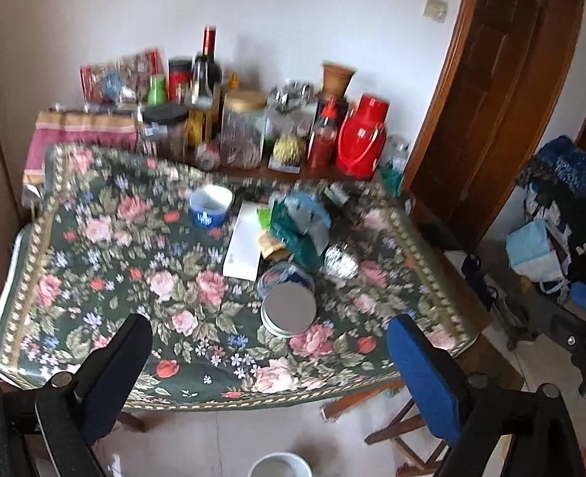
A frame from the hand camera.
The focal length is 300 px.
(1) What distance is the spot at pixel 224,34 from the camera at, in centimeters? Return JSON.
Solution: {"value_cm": 67}
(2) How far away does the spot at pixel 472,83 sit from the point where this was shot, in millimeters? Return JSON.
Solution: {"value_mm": 1420}
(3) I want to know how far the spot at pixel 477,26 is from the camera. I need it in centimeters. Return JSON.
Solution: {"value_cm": 120}
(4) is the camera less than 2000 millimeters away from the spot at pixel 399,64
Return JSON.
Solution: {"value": true}
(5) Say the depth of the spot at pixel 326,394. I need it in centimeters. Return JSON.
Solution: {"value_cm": 40}
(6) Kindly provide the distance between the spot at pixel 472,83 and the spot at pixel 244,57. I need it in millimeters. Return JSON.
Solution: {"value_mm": 1498}
